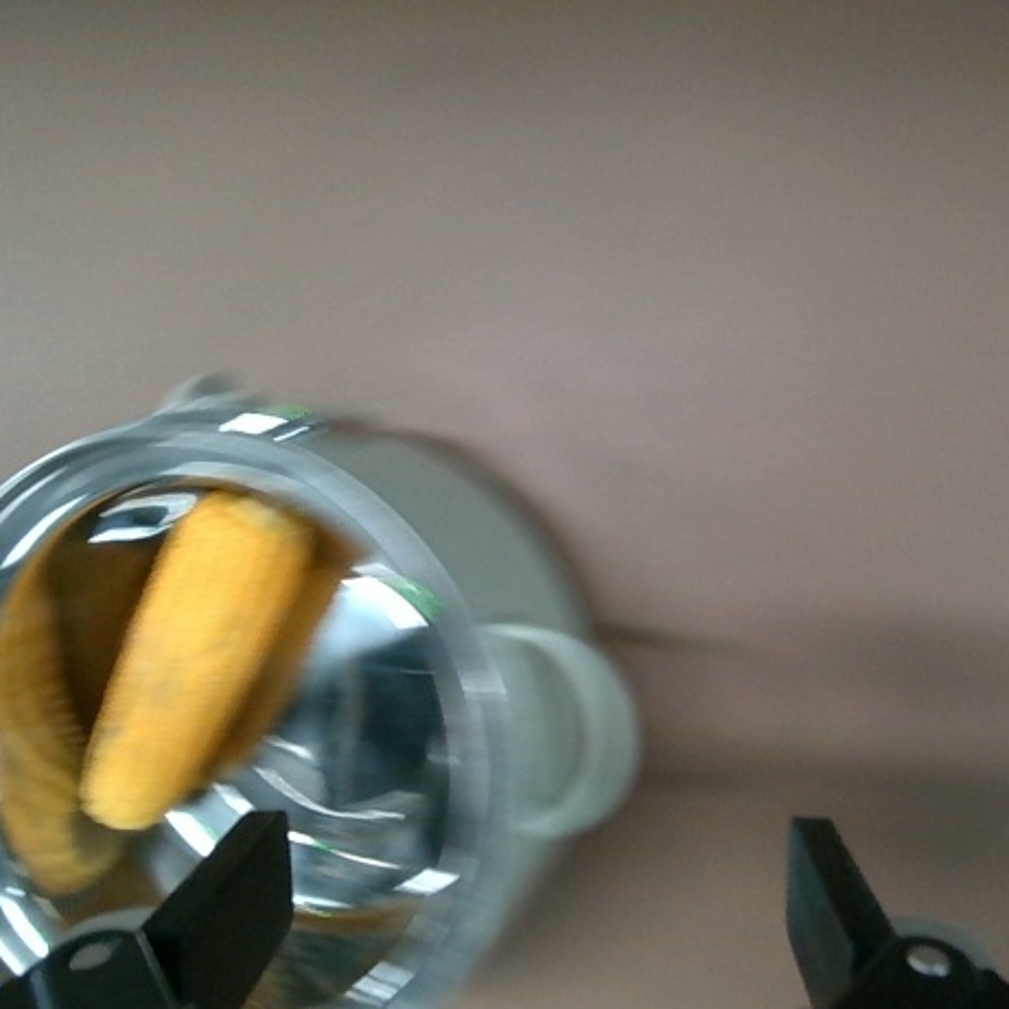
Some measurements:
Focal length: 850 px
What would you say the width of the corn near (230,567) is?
roughly 49 mm
